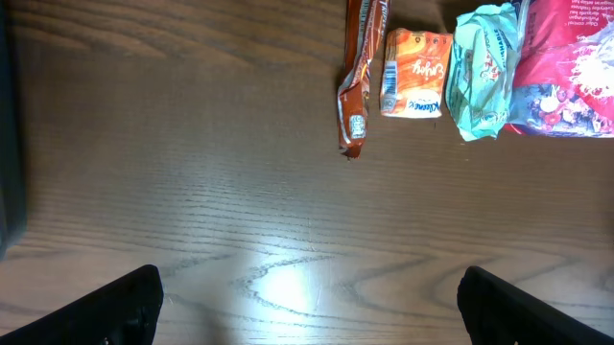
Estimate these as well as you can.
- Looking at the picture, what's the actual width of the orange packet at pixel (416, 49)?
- About 5.4 cm across.
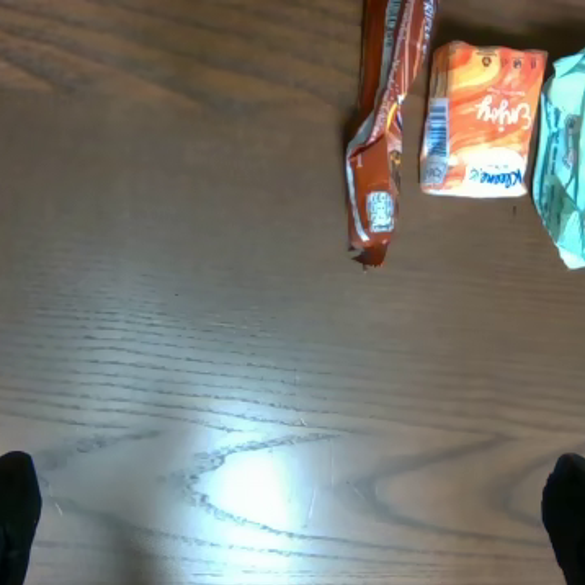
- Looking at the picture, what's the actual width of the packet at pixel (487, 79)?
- About 5.3 cm across.
